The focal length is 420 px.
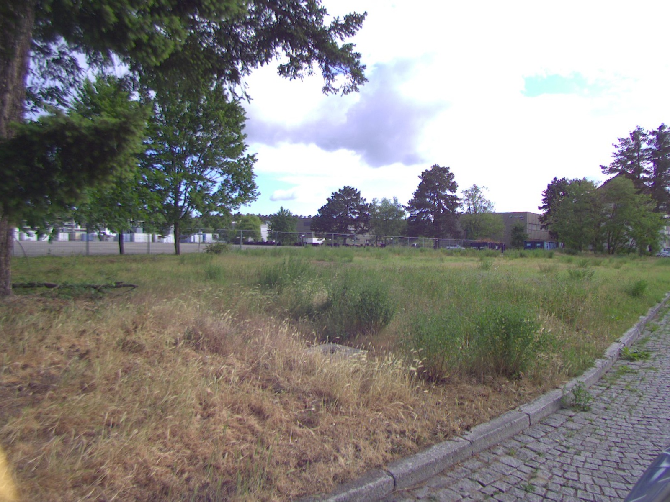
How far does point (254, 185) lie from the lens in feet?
91.1

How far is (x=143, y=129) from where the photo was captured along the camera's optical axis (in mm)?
3454

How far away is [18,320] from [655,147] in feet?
276

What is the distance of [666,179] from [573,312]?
235ft

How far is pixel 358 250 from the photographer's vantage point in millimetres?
34118

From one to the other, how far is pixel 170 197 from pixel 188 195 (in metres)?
1.25

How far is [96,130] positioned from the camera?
3.61 m

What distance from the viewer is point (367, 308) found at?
6.57 metres

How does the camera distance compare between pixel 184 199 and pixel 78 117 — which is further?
pixel 184 199

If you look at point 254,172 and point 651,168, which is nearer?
point 254,172

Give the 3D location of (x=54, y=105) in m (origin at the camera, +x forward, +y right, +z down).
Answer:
(3.24, -2.18, -1.09)

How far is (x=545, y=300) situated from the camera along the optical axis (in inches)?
311

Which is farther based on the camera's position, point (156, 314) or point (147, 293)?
point (147, 293)

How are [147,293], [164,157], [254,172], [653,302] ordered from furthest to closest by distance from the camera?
[254,172]
[164,157]
[653,302]
[147,293]

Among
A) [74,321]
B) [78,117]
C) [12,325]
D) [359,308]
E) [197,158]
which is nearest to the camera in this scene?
[78,117]

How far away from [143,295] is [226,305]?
1495mm

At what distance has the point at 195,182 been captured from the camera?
24.4m

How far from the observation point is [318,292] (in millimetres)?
7961

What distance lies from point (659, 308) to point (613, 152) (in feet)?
239

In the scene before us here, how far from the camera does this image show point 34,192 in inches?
150

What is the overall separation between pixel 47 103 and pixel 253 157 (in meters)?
21.9

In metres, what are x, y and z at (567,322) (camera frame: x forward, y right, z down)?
(7.35, 4.14, 1.22)

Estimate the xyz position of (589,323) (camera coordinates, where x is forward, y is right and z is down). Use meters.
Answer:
(7.10, 4.38, 1.20)
